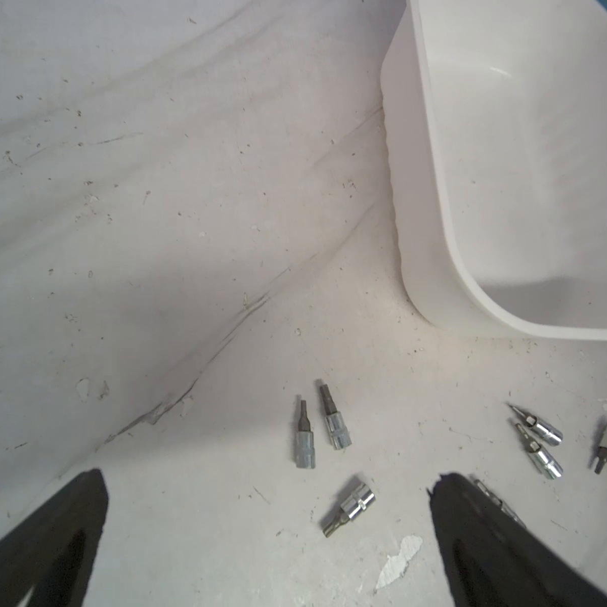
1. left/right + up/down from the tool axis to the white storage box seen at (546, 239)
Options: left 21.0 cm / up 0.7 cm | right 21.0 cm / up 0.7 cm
right 21.0 cm / up 0.7 cm
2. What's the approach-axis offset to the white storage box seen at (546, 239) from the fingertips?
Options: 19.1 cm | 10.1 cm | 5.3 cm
19.1 cm
